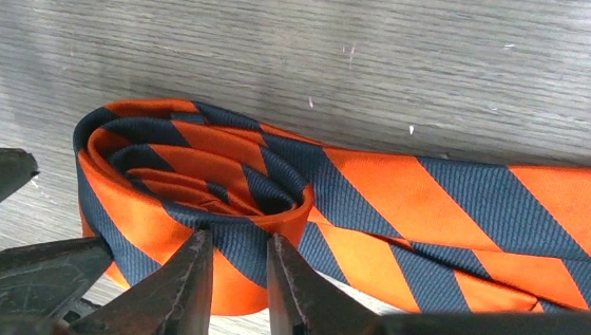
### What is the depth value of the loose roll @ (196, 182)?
15.6 cm

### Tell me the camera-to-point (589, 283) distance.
15.8 cm

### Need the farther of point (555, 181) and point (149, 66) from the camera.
Point (149, 66)

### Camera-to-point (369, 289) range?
18.6 cm

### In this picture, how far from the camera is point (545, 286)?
16.4 cm

